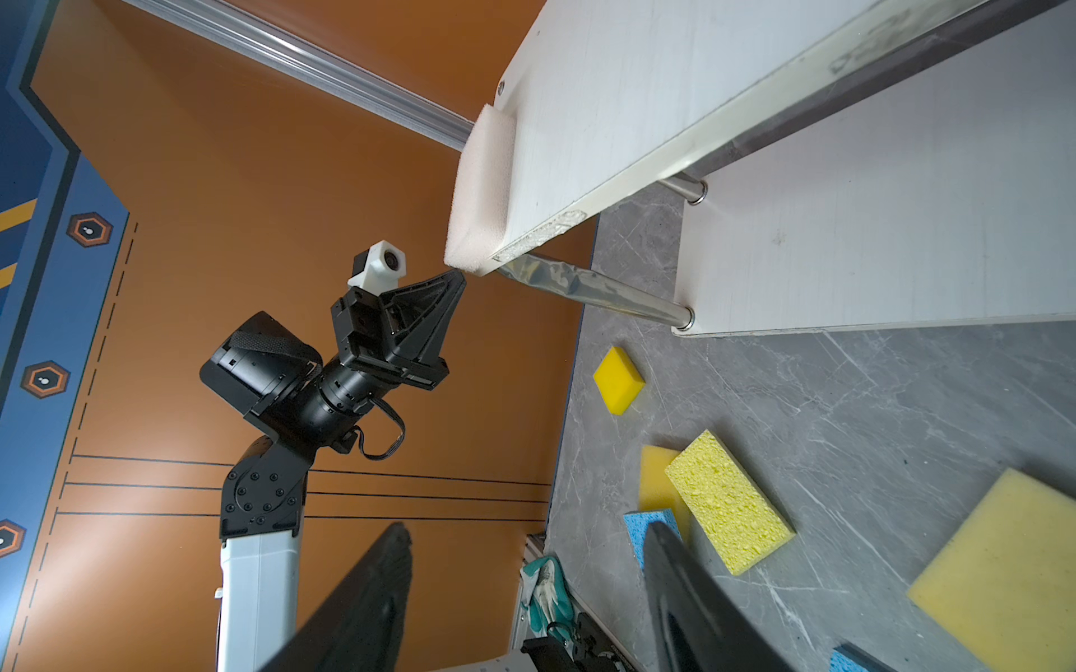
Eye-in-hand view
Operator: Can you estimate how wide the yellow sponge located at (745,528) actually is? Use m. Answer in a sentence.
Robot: To fit around the yellow sponge located at (745,528), the fingers should spread 0.074 meters.
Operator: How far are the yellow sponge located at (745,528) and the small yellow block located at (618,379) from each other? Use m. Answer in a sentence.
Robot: The yellow sponge located at (745,528) and the small yellow block located at (618,379) are 0.265 meters apart.
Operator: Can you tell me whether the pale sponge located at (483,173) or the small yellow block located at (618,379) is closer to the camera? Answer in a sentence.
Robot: The nearer to the camera, of the pale sponge located at (483,173) and the small yellow block located at (618,379), is the pale sponge.
